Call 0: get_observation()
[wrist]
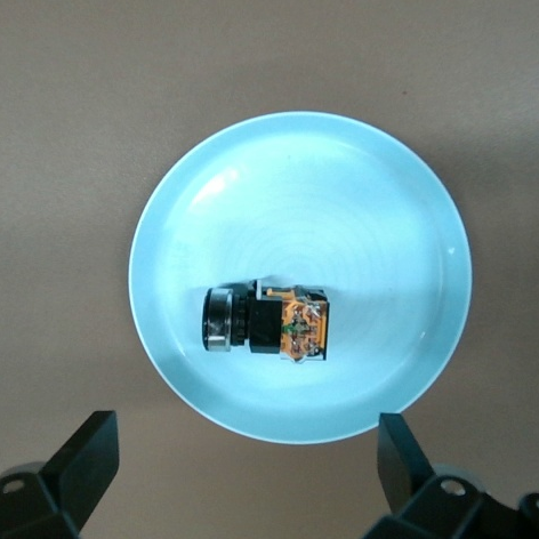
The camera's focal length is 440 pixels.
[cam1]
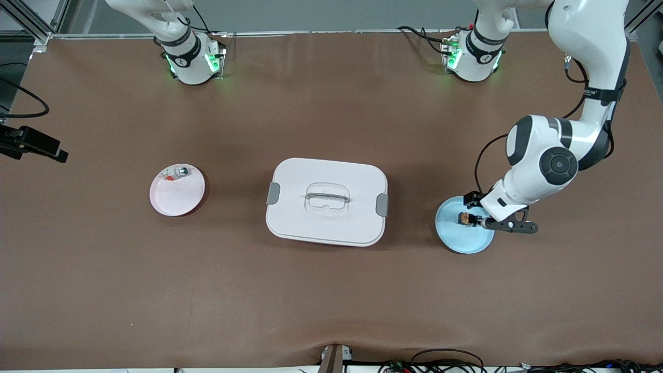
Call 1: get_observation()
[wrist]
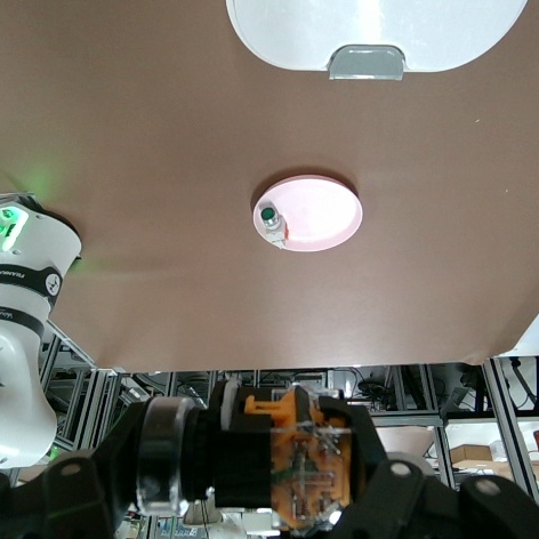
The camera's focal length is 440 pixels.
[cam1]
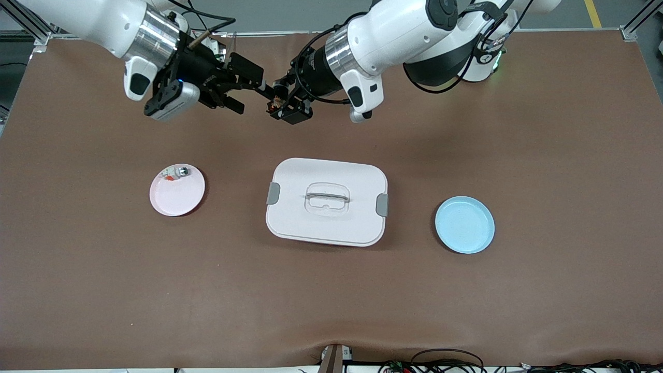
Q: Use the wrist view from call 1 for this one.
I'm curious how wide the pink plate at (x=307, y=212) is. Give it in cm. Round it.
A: 18 cm
